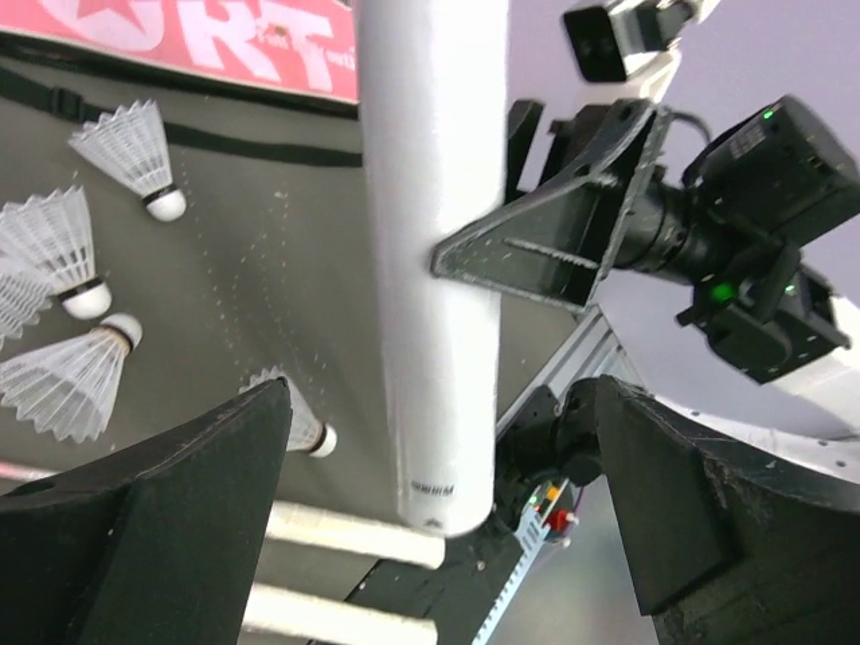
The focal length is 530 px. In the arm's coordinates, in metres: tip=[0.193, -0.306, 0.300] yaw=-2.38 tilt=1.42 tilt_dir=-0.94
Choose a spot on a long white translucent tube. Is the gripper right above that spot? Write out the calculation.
Long white translucent tube: at (432, 54)
Where the gripper would land: (165, 510)
Offset right in the picture ≈ -0.012 m (measured in the arm's xy plane; from this camera angle, the point appears right of the landing spot)
Offset up in the picture ≈ 0.131 m
Picture right, in the arm's axes = (cos(yaw), sin(yaw)) = (cos(-2.38), sin(-2.38)) = (-0.724, -0.690)
Picture up, in the arm's axes = (-sin(yaw), cos(yaw)) = (0.690, -0.724)
Move = offset right · picture right + offset up · picture up = -0.012 · (-0.724, -0.690) + 0.131 · (0.690, -0.724) = (0.099, -0.087) m
New position = tip + move = (0.193, -0.306) + (0.099, -0.087) = (0.292, -0.393) m
Distance to move = √(0.099² + (-0.087)²) = 0.132 m
Lined up (within 0.02 m)? 0.132 ≥ 0.02, so no
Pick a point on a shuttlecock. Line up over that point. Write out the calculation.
Shuttlecock: at (61, 386)
Where the gripper would land: (165, 510)
Offset right in the picture ≈ -0.080 m
Offset up in the picture ≈ 0.053 m
Picture right, in the arm's axes = (cos(yaw), sin(yaw)) = (cos(-2.38), sin(-2.38)) = (-0.724, -0.690)
Picture up, in the arm's axes = (-sin(yaw), cos(yaw)) = (0.690, -0.724)
Move = offset right · picture right + offset up · picture up = -0.080 · (-0.724, -0.690) + 0.053 · (0.690, -0.724) = (0.094, 0.017) m
New position = tip + move = (0.193, -0.306) + (0.094, 0.017) = (0.287, -0.289) m
Distance to move = √(0.094² + 0.017²) = 0.096 m
Lined up already (within 0.02 m)? 0.096 ≥ 0.02, so no
